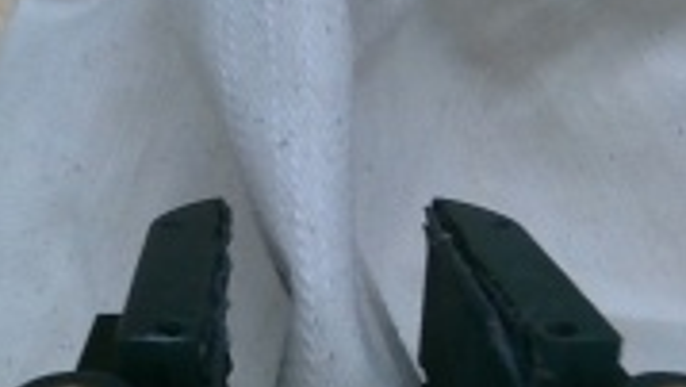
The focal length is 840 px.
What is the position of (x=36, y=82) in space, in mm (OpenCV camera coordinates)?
(-72, -26, 190)

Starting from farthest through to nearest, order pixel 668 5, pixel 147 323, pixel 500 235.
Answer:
pixel 668 5
pixel 500 235
pixel 147 323

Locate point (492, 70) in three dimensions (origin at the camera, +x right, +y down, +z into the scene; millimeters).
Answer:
(36, -30, 209)

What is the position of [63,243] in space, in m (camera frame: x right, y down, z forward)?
(-0.061, 0.011, 0.177)

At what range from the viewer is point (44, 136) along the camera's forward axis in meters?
0.185

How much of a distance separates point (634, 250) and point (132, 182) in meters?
0.118

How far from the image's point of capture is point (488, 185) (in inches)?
8.17

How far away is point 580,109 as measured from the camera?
0.689 feet

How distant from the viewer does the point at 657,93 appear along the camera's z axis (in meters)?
0.209

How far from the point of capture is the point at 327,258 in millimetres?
93

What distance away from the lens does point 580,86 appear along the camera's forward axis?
0.210 meters

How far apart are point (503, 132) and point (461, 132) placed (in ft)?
0.034

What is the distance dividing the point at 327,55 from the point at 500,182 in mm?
114

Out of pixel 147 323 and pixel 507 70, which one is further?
pixel 507 70

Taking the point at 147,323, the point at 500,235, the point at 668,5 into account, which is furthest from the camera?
the point at 668,5

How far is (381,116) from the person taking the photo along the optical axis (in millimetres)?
203

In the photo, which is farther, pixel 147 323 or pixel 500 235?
pixel 500 235

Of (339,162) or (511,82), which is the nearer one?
(339,162)

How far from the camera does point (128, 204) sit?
17.8cm

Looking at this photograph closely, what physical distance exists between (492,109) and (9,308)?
0.123 meters

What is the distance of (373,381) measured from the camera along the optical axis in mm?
91

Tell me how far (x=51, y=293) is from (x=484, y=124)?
11.0 centimetres
